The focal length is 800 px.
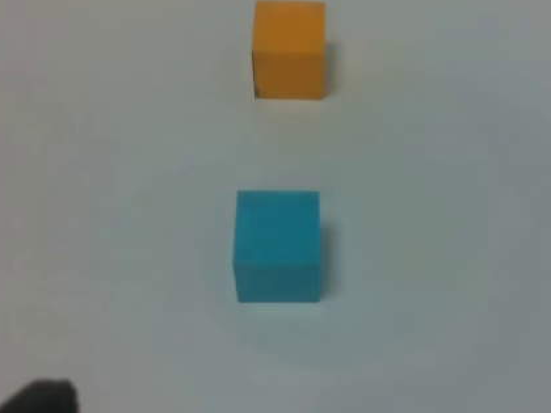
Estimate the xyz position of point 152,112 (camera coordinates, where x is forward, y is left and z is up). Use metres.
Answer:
(0.483, 0.073, 0.056)

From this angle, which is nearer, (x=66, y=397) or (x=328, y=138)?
(x=66, y=397)

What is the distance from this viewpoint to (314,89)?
0.480 meters

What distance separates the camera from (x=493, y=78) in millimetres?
498

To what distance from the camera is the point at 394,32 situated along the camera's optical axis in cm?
52.3

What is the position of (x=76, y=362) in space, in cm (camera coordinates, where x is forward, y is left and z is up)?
(38.9, 9.4, -7.4)

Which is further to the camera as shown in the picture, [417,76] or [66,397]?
[417,76]

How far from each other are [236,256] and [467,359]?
0.124 m

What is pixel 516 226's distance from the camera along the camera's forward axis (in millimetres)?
432

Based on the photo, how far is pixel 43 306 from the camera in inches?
16.01

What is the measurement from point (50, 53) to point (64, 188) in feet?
0.356

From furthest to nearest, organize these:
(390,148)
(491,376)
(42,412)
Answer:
1. (390,148)
2. (491,376)
3. (42,412)

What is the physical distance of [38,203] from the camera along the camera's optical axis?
0.443 m

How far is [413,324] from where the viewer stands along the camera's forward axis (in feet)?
1.304

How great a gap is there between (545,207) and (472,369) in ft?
0.362

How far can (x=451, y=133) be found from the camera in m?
0.471

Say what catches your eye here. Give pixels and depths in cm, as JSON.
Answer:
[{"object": "orange block", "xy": [289, 47], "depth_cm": 45.4}, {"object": "blue block", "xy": [276, 245], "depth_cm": 37.5}]

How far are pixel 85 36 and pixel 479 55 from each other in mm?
252
